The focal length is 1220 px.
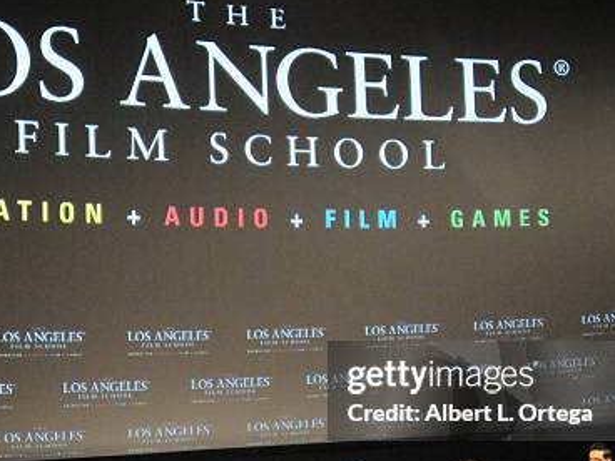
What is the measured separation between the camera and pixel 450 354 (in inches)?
307

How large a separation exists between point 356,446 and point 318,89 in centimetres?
224

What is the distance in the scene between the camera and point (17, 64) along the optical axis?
6.75 metres

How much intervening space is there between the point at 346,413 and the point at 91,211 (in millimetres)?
2030

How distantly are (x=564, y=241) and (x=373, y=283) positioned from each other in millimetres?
1407

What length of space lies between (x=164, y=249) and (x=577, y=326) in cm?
284

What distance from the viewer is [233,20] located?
7.38 metres

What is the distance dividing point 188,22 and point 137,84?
51cm

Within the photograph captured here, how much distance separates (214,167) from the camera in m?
7.27

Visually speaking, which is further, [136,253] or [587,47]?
[587,47]

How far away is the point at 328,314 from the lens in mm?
7453

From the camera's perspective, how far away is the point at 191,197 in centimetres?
719

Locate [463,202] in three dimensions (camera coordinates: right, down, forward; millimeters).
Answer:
(1002, -176, 7896)

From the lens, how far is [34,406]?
262 inches

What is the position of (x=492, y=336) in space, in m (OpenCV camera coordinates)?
(1.19, 0.68, 7.88)

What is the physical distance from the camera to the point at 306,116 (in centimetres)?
753

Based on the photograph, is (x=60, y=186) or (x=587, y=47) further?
(x=587, y=47)

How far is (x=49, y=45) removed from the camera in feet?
22.4

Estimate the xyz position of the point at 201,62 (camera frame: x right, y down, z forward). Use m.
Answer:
(-0.63, -1.00, 7.27)

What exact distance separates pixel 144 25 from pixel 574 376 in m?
3.62
